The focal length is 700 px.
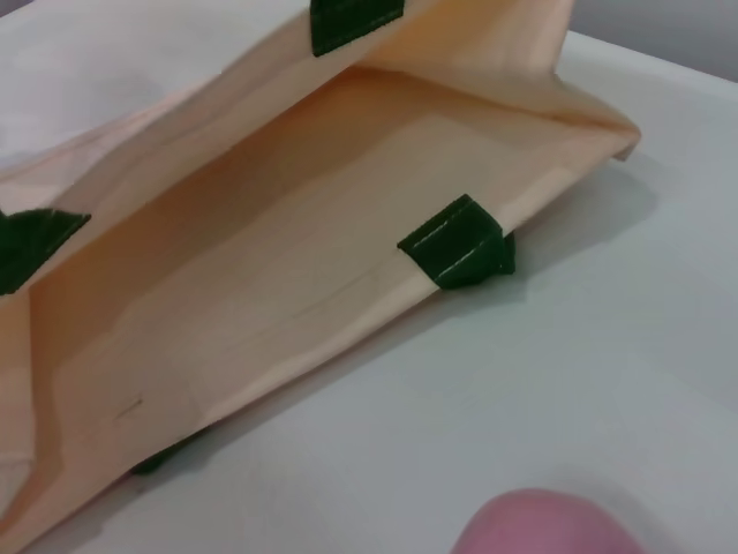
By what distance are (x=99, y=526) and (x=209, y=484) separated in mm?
48

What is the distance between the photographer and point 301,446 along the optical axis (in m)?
0.298

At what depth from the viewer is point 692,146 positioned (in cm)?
36.5

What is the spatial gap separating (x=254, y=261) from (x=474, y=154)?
0.126 metres

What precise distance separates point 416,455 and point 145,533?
0.115 m

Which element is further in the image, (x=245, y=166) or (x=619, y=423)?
(x=245, y=166)

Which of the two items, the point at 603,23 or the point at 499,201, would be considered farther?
the point at 603,23

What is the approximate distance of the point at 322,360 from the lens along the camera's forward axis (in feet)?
1.034

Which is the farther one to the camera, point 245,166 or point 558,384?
point 245,166

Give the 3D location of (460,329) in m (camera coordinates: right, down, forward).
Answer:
(0.038, 0.023, 0.320)

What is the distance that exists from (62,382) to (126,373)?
0.031 meters

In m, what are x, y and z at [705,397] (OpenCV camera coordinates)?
(0.128, 0.046, 0.274)

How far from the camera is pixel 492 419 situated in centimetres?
28.6

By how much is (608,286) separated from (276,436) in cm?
16.2

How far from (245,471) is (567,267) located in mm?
173

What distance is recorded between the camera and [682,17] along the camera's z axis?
43.2 cm

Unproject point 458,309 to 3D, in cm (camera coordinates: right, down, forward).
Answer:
(3.8, 1.5, 32.8)

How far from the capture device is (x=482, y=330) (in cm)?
31.7

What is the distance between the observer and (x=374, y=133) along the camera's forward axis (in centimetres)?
39.2

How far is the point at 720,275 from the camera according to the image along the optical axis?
308 millimetres

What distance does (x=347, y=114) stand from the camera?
405 mm
